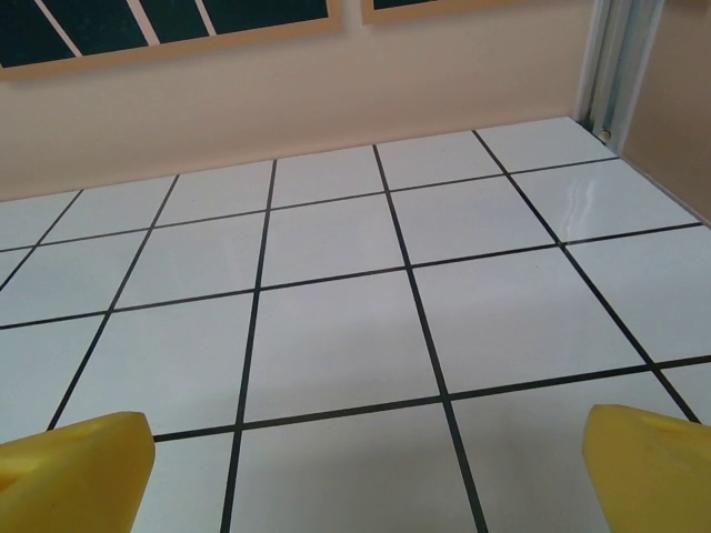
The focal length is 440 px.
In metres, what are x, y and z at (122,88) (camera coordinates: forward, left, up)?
(0.420, 0.224, 0.177)

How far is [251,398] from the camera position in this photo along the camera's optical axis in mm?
223

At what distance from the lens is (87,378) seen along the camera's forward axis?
0.247 metres

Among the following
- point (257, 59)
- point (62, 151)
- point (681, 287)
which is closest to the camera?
point (681, 287)

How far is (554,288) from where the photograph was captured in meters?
0.258

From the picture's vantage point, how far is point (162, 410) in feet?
0.734

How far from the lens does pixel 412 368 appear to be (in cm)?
22.7

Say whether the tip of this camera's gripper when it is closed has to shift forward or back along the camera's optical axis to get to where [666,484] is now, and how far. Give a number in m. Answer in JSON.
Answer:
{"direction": "back", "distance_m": 0.024}

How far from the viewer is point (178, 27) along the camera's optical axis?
0.395m

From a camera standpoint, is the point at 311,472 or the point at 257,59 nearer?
the point at 311,472

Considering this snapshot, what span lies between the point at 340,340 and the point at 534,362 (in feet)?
0.337

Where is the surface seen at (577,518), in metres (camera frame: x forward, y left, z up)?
(0.164, -0.084, -0.093)

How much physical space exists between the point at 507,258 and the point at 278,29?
11.73 inches

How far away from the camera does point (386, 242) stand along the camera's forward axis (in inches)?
12.33

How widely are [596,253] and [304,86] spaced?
1.004ft

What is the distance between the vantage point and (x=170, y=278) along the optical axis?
31.1 centimetres

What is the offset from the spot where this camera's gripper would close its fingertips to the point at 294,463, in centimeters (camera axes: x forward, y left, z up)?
(10.1, 2.9, -5.1)

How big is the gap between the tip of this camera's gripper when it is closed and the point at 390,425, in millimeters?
117

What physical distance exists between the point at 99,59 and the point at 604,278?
18.13 inches

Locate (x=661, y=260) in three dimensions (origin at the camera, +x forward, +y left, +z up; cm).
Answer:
(26.6, -18.7, 0.7)

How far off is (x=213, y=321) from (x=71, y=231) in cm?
20.6

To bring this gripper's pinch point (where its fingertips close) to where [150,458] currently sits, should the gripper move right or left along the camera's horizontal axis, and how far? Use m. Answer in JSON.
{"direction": "left", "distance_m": 0.046}

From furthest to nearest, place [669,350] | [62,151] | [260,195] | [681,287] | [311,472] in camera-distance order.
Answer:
[62,151] → [260,195] → [681,287] → [669,350] → [311,472]

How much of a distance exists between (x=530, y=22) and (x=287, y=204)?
290mm

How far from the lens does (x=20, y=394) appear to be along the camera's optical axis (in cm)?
24.3

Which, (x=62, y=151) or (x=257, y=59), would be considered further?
(x=62, y=151)

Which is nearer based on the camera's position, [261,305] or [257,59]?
[261,305]
